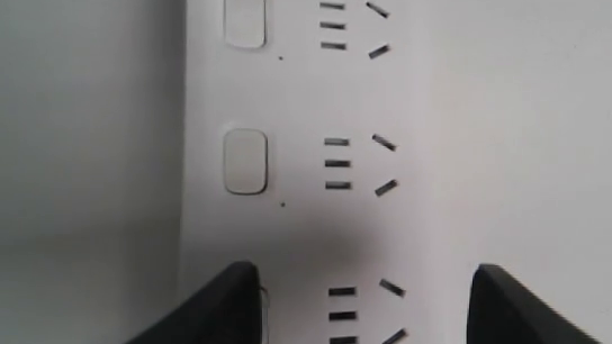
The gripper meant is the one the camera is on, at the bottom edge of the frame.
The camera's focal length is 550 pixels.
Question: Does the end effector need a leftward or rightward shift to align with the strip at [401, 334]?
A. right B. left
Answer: A.

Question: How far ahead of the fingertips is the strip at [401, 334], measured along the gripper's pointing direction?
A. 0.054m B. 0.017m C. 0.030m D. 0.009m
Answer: C.

